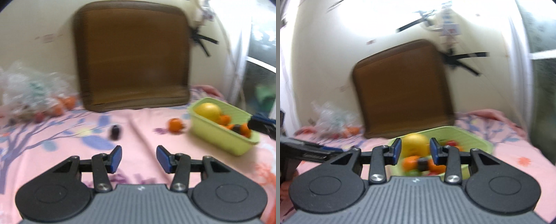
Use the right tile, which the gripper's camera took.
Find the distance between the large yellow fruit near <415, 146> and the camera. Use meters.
0.246 m
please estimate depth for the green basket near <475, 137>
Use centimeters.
23.2 cm
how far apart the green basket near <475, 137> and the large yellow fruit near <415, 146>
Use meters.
0.120 m
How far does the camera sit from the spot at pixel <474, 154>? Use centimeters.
7.7 cm
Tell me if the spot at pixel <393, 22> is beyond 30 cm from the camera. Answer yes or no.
yes
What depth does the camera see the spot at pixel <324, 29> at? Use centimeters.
48.4 cm
